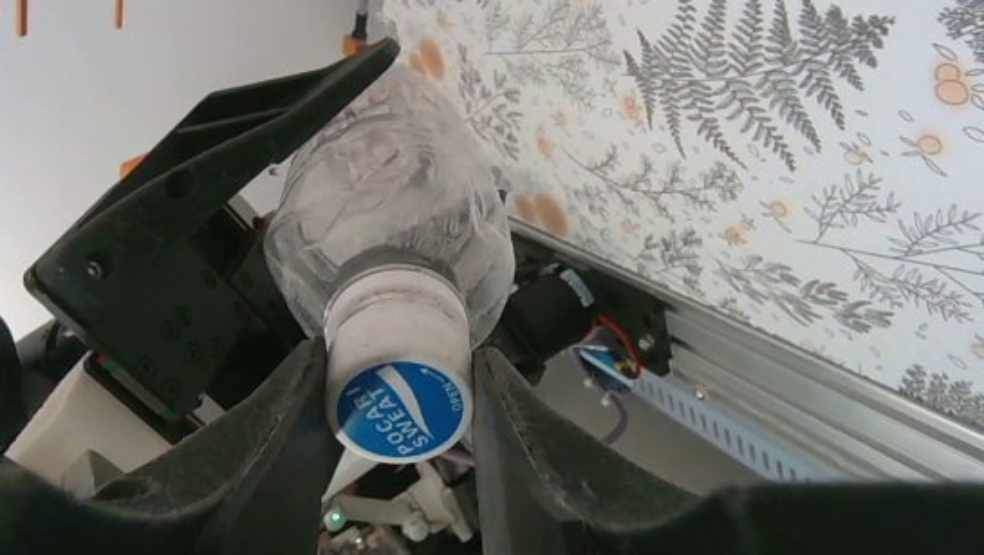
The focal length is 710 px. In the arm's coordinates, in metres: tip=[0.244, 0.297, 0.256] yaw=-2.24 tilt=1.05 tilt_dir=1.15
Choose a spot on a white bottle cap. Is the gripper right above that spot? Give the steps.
White bottle cap: at (399, 404)
Going straight down, the gripper lands: right of the image
Offset right in the image ≈ 0.011 m, ignoring height (the point only appears left of the landing spot because of the viewpoint)
Offset up in the image ≈ 0.010 m
Image right, in the arm's axes = (cos(yaw), sin(yaw)) = (cos(-2.24), sin(-2.24)) = (-0.620, -0.784)
Image up, in the arm's axes = (-sin(yaw), cos(yaw)) = (0.784, -0.620)
Move = offset right × image right + offset up × image up = 0.011 × (-0.620, -0.784) + 0.010 × (0.784, -0.620) = (0.001, -0.015) m
Goal = tip + move = (0.244, 0.297) + (0.001, -0.015) = (0.245, 0.282) m
Length of the move = √(0.001² + (-0.015)²) = 0.015 m
Lined up (within 0.02 m)? 0.015 < 0.02, so yes
